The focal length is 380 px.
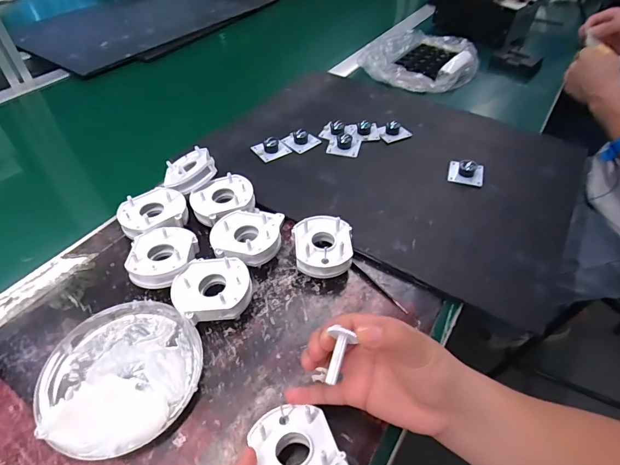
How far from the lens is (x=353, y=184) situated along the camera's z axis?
0.49m

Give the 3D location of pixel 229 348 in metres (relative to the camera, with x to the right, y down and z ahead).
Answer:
(-0.073, 0.105, 0.342)

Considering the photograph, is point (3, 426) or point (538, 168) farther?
point (538, 168)

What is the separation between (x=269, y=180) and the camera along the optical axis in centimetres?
48.8

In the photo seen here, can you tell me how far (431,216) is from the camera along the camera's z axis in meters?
0.45

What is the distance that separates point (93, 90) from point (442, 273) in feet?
2.39

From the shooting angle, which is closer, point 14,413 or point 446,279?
point 14,413

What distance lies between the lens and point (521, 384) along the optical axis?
0.98 metres

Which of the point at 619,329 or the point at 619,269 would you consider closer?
the point at 619,269

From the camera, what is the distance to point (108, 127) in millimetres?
784

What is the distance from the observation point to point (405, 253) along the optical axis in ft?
1.34

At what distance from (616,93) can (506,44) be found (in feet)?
0.87

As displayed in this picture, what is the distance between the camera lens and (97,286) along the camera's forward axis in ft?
1.26

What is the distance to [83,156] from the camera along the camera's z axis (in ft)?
2.69

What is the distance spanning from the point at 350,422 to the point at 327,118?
0.45 m

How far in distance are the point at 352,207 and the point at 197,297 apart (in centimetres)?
21.1

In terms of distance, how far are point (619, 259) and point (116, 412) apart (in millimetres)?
827

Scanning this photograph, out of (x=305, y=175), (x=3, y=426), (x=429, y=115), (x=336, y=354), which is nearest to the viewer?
(x=336, y=354)

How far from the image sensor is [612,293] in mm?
716

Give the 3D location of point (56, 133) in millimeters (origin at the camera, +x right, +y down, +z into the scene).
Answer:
(-525, -205, 779)

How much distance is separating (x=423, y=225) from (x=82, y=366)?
1.217 ft

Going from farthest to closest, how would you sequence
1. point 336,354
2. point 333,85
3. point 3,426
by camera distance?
point 333,85
point 3,426
point 336,354

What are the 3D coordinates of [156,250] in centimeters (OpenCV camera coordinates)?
(-15.4, 1.8, 37.9)
